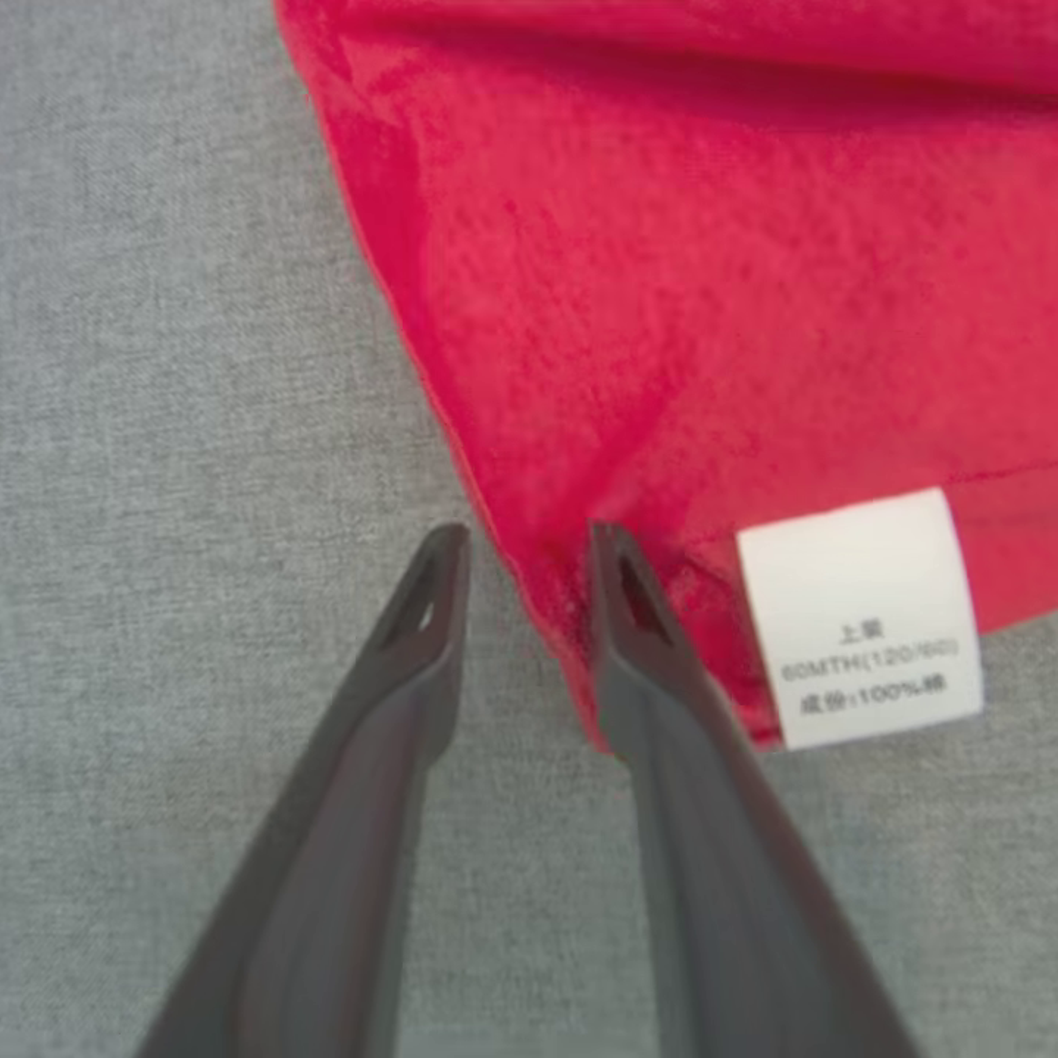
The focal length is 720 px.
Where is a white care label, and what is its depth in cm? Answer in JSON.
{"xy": [858, 592], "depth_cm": 9.2}
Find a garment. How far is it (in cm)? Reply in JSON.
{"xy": [820, 254], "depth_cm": 10.4}
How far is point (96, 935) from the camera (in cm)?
13.2
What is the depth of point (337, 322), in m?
0.13
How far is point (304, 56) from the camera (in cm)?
12.3
